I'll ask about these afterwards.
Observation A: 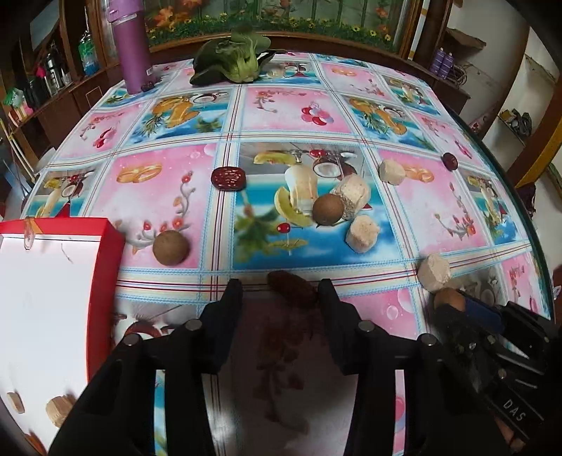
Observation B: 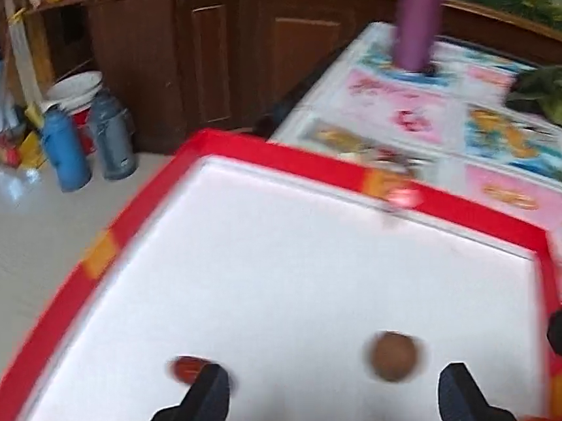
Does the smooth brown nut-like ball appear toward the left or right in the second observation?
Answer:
Right
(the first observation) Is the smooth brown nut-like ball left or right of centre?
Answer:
Left
